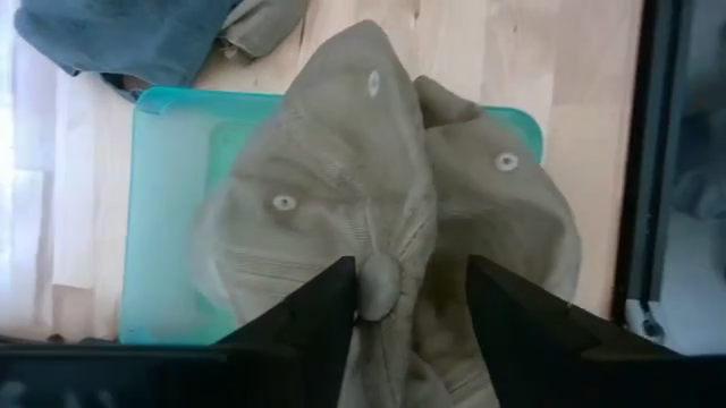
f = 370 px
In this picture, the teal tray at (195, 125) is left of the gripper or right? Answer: Left, I think.
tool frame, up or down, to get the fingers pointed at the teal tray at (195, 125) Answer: Move the gripper up.
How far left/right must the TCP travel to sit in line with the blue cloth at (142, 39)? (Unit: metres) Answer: Maybe 0.170 m left.
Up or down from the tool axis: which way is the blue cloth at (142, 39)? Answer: Go up.
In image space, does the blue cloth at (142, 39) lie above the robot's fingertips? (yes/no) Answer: Yes.
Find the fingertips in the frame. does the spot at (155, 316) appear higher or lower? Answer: In the frame, the spot at (155, 316) appears lower than the fingertips.
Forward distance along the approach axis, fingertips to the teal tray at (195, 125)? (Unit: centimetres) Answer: About 16.9 cm.
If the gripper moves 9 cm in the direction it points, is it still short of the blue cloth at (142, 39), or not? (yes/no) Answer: Yes.
